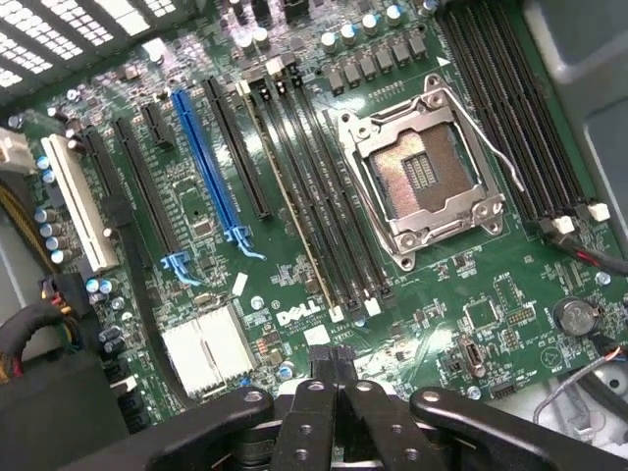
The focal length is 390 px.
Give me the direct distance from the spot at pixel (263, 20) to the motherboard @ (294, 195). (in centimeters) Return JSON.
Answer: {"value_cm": 11.0}
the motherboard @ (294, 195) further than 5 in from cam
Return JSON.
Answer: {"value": true}
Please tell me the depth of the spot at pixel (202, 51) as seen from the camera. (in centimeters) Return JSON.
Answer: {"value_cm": 23.8}
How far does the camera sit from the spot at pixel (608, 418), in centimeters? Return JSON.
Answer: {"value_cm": 24.3}
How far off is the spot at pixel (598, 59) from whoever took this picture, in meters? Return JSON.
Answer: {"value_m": 0.194}
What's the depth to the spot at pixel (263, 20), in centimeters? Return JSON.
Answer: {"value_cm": 23.6}
